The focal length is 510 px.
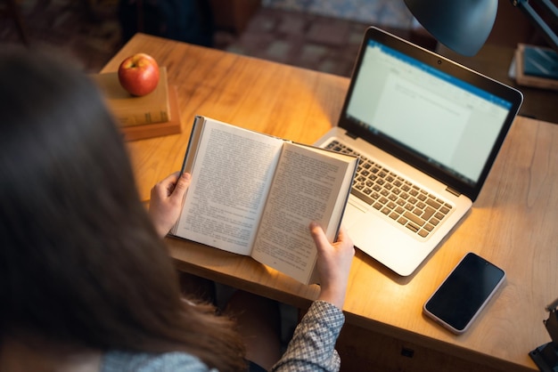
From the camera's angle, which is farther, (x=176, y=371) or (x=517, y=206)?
(x=517, y=206)

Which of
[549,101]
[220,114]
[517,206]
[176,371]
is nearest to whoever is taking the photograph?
[176,371]

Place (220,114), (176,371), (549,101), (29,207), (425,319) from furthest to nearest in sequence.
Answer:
1. (549,101)
2. (220,114)
3. (425,319)
4. (176,371)
5. (29,207)

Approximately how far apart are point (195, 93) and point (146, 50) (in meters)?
0.23

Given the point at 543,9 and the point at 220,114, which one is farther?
the point at 220,114

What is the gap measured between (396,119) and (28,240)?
76 centimetres

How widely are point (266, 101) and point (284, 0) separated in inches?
69.8

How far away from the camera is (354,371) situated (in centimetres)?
114

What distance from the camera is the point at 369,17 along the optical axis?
2.67 m

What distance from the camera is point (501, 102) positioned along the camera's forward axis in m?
0.87

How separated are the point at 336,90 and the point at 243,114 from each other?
0.79 ft

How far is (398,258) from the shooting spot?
0.88m

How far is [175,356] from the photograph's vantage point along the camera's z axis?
25.2 inches

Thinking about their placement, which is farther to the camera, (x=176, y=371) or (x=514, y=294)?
(x=514, y=294)

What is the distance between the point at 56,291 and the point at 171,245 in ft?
1.45

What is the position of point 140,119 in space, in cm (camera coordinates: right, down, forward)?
(-30, -14, 110)

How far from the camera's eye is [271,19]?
2662 millimetres

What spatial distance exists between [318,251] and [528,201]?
0.46 meters

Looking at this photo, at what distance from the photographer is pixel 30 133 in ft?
1.31

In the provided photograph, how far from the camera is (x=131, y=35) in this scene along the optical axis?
2.08m

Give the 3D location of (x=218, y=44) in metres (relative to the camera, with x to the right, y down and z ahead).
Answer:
(-0.29, -0.69, 2.47)

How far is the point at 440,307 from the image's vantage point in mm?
825

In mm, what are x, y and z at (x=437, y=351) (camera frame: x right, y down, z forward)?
(300, 315, 966)
